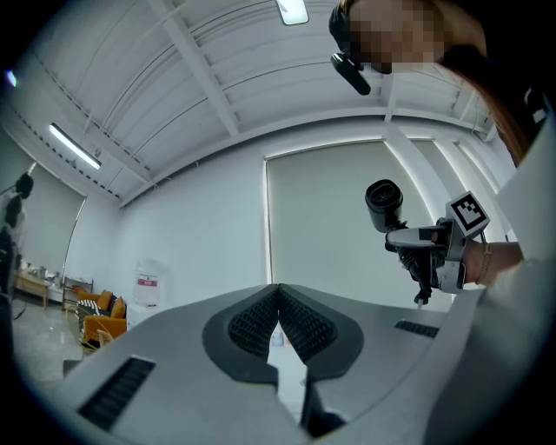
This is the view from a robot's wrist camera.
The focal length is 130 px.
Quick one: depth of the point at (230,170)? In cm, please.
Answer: 168.7 cm.
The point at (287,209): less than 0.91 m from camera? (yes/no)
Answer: No.
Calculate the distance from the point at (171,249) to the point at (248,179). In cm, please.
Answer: 132.2 cm.
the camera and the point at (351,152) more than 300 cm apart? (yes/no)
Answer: No.
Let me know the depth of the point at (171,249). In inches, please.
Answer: 54.9 in.
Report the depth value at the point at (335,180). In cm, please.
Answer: 136.0 cm.
